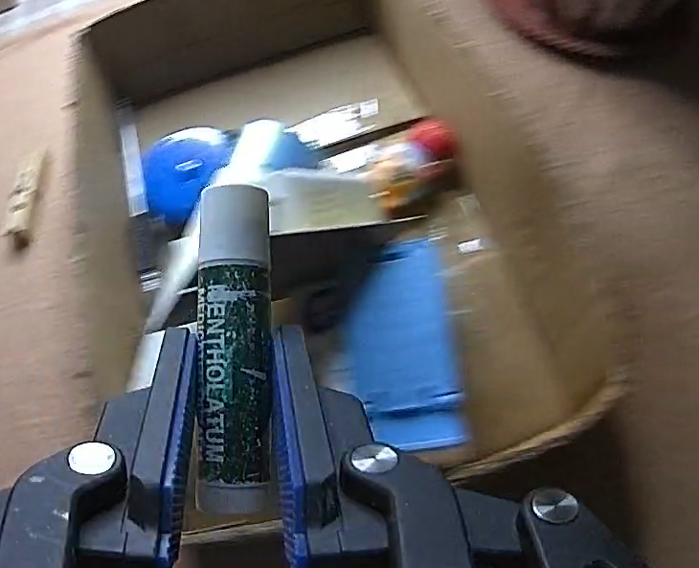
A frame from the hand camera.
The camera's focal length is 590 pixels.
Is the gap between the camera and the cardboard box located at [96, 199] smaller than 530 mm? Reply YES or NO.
YES
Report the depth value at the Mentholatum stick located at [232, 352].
about 112 mm
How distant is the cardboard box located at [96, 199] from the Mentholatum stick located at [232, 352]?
about 151 mm
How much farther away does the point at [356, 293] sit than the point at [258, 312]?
about 92 mm
